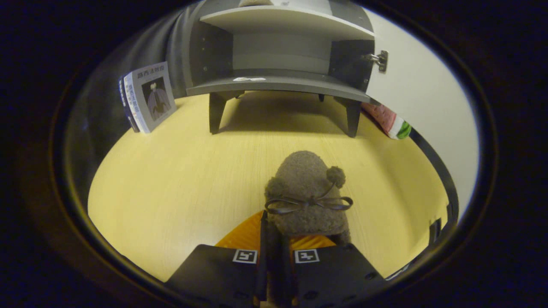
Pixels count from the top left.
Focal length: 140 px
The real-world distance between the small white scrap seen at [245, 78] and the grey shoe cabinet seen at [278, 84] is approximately 2.7 inches.
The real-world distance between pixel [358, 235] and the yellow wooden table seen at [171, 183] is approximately 12.0 inches.
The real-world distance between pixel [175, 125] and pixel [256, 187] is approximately 13.3 inches.
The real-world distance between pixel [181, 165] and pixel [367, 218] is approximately 13.0 inches.
